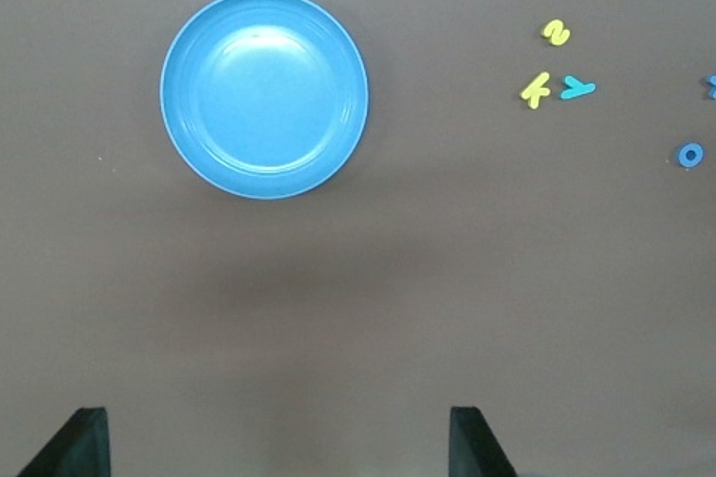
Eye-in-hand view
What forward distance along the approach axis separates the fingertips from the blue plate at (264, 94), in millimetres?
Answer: 417 millimetres.
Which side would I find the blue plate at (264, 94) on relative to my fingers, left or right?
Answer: Left.
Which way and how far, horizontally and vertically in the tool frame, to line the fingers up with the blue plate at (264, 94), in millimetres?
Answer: Left 43 millimetres; up 132 millimetres.
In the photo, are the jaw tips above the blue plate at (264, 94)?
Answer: No.
